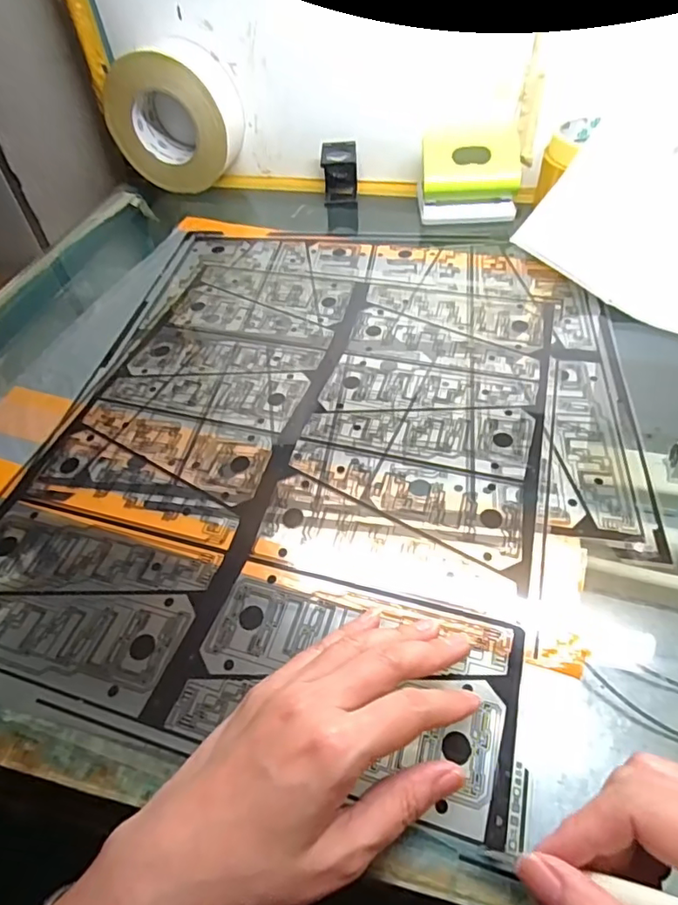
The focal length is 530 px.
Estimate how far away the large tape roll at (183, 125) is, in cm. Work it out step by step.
Edges: (176, 38), (176, 194)
Physical size ~ 17.9 cm
Size in the image = 194 - 38 = 156 px
Depth = focal length * physical size / size in the image = 530 * 17.9 / 156 = 60.8 cm
